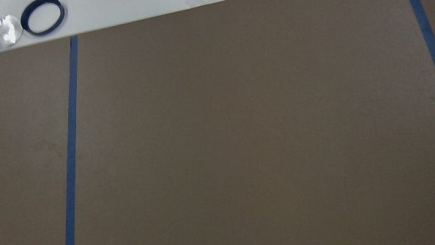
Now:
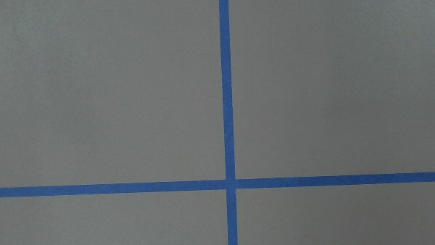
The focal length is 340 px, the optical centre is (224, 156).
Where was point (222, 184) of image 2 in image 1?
out of view
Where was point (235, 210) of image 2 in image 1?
out of view
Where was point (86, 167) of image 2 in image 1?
out of view
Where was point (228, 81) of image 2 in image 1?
out of view
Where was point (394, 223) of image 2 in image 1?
out of view
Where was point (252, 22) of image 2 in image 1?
[93, 228]
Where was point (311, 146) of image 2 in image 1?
out of view
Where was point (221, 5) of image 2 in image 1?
[66, 216]
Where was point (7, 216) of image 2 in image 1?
out of view
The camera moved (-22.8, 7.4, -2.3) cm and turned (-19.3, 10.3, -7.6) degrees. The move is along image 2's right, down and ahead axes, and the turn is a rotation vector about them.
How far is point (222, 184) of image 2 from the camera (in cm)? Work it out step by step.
Same point in image 1: out of view, so can't triangulate
Depth by eye ≈ 35.1 cm
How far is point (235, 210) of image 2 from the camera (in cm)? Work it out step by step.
Same point in image 1: out of view, so can't triangulate
Depth by eye ≈ 35.2 cm
